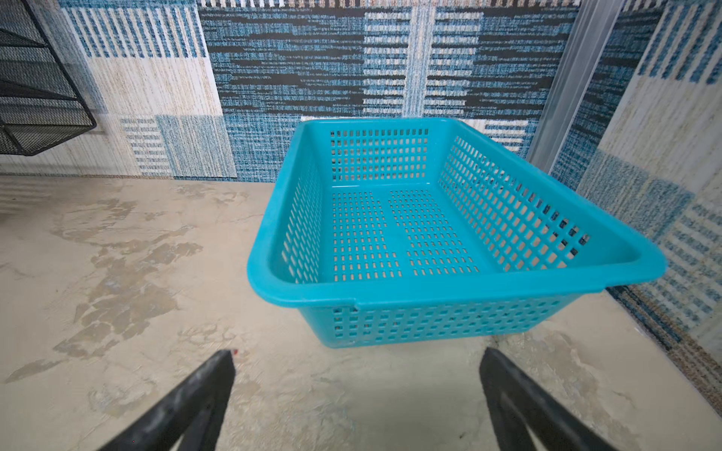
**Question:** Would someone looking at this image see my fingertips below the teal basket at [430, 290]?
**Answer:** Yes.

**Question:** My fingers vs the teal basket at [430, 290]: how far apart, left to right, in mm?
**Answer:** Right by 40 millimeters.

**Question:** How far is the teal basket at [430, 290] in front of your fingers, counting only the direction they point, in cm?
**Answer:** 4.3 centimeters.

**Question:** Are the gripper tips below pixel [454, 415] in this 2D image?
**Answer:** No.

